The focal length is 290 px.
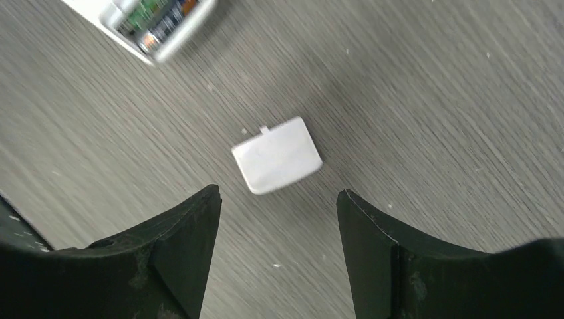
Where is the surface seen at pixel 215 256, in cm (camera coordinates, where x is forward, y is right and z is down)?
(20.3, -4.8, 6.8)

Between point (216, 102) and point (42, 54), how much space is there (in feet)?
0.39

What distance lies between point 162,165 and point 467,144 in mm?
194

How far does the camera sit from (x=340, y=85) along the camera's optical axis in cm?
17.2

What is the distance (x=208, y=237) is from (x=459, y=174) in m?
0.15

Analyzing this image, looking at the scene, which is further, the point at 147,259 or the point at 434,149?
the point at 434,149

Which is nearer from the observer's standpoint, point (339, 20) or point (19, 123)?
point (339, 20)

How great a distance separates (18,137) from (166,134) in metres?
0.11

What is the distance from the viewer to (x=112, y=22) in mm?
133

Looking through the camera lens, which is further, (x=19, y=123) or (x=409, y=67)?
(x=19, y=123)

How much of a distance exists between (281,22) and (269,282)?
0.563ft

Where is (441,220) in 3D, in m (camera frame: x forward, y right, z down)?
(0.182, 0.101, 0.038)

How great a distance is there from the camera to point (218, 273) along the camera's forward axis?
206 mm

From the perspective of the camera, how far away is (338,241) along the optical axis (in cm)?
19.2

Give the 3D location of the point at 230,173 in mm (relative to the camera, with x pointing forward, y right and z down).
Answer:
(190, -35, 8)

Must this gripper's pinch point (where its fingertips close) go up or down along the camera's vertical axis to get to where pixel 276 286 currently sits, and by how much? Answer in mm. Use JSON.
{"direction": "down", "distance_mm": 72}

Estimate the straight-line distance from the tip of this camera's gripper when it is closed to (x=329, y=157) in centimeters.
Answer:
4.9

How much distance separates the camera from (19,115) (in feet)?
0.65

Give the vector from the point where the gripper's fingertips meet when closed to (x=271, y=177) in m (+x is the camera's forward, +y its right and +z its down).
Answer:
(0.035, -0.005, -0.006)

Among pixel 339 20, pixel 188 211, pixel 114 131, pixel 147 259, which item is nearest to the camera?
pixel 147 259

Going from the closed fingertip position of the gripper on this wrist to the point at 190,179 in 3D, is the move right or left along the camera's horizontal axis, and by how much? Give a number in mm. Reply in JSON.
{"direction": "left", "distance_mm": 60}

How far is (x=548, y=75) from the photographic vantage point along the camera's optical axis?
0.523ft

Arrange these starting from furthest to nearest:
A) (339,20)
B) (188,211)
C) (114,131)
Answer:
(114,131), (339,20), (188,211)

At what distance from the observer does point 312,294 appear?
20.1cm

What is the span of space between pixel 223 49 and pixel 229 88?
0.077 ft

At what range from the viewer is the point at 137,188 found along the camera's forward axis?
0.652 feet

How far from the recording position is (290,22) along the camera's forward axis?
16.8cm
